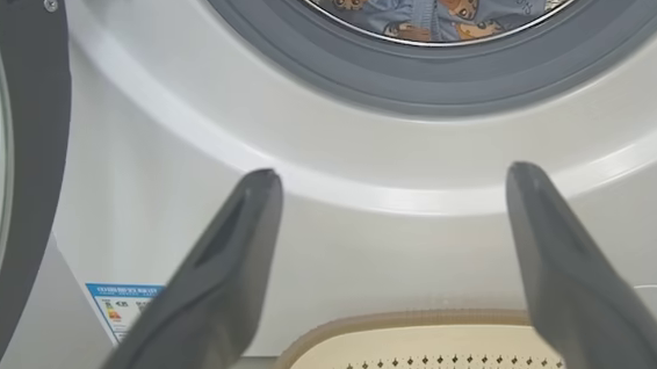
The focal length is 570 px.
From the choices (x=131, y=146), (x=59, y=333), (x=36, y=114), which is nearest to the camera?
(x=36, y=114)

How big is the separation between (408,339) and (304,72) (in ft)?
0.731

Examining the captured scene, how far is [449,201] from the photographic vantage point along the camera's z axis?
0.403 m

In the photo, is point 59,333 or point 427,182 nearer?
point 427,182

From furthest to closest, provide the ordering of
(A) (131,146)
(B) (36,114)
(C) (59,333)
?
(C) (59,333), (A) (131,146), (B) (36,114)

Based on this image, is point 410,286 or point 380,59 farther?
point 410,286

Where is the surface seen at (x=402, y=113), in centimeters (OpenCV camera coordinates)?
(4.8, -4.6, 36.8)

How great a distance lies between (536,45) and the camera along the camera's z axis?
0.345 meters

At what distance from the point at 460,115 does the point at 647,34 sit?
4.95 inches

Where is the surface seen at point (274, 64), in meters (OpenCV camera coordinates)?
(-0.033, -0.073, 0.348)

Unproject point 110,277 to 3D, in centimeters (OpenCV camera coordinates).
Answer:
(-16.5, 6.9, 48.2)

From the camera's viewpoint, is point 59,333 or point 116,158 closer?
point 116,158

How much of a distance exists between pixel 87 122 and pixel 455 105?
9.03 inches

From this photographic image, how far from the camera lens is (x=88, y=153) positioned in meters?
0.388

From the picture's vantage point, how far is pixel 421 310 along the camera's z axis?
441mm

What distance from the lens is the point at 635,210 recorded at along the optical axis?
38.3cm

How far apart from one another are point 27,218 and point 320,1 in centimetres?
21.7

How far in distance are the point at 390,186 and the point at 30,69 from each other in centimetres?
23.1

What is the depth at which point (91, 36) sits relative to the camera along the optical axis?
333 millimetres

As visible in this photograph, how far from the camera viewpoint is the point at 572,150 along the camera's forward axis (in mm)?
371

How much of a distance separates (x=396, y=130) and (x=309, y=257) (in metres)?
0.125

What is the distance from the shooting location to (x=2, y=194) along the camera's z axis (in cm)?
20.3

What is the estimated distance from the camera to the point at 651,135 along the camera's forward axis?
350 millimetres
